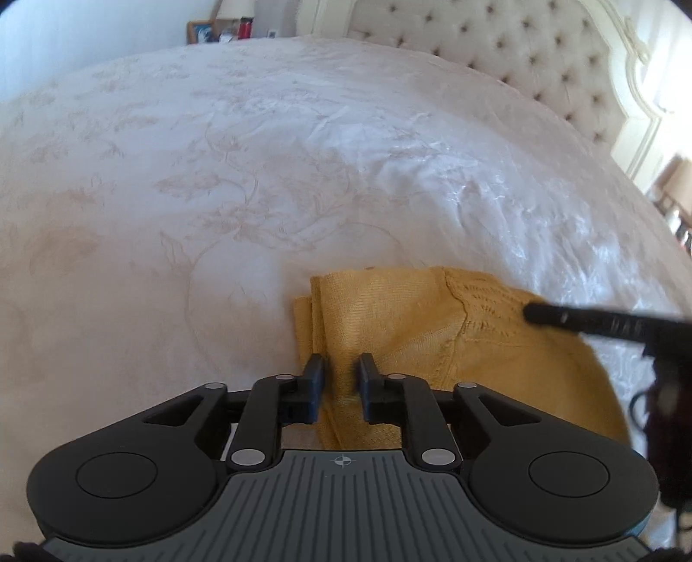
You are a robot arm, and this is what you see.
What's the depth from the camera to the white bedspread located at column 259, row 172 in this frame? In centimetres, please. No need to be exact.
22 cm

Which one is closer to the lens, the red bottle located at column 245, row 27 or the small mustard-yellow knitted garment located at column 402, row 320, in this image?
the small mustard-yellow knitted garment

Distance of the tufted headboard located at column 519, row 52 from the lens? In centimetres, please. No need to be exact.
84 cm

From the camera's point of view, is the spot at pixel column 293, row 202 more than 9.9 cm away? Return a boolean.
true

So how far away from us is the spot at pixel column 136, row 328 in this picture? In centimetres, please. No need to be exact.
11 cm

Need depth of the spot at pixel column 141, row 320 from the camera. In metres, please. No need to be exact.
0.12 m

